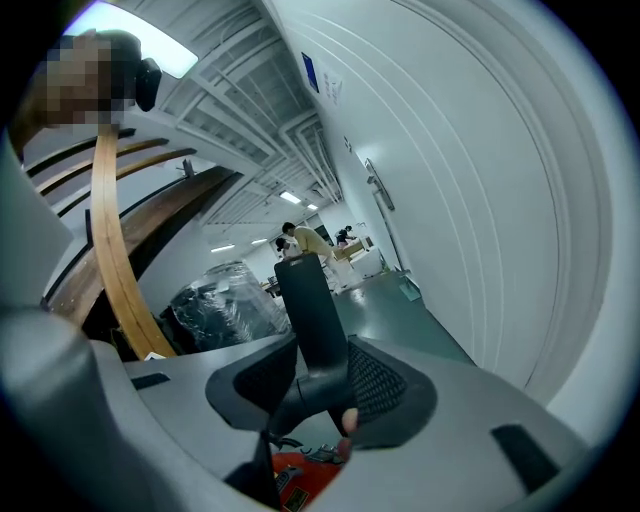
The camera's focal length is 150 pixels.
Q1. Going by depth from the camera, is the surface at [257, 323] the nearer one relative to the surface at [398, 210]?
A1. Nope

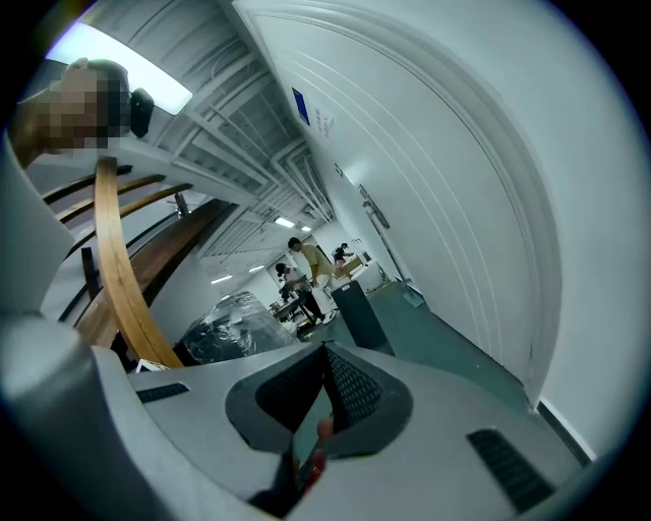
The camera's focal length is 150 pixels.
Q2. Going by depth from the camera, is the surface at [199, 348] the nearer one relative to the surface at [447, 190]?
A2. Nope

